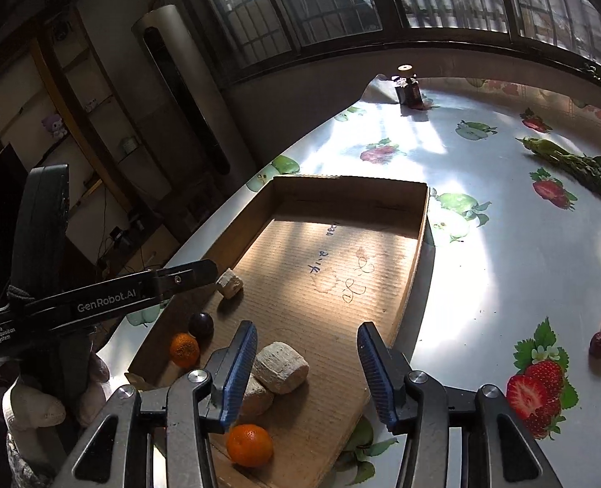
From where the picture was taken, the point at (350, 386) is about 161 mm away.
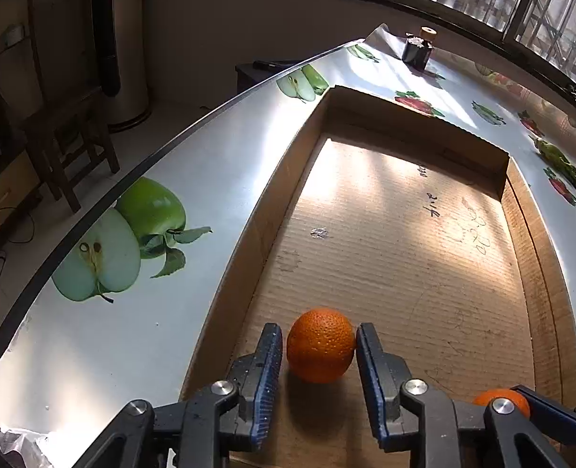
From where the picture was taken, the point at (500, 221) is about 218 mm away.
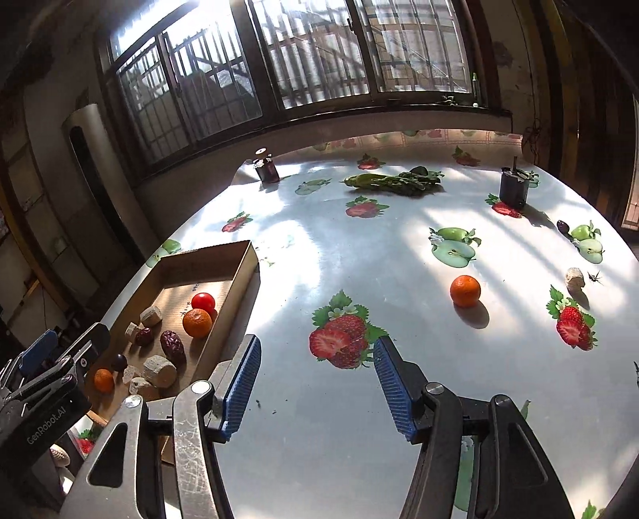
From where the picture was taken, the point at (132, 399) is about 61 mm away.
